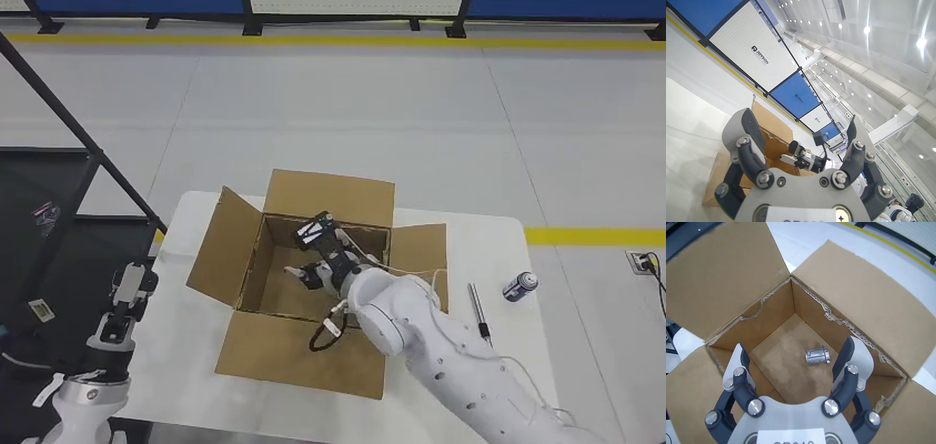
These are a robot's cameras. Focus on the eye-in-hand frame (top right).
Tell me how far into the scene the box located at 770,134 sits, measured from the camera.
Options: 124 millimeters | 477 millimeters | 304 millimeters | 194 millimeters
477 millimeters
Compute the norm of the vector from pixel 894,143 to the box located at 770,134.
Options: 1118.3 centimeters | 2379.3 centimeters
1118.3 centimeters
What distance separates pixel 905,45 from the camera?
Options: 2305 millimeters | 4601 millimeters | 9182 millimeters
4601 millimeters
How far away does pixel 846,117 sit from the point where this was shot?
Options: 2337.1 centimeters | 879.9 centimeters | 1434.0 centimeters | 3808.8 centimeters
879.9 centimeters
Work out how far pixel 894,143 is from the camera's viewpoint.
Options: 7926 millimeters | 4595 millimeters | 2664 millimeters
7926 millimeters
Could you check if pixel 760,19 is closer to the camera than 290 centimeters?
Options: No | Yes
Yes
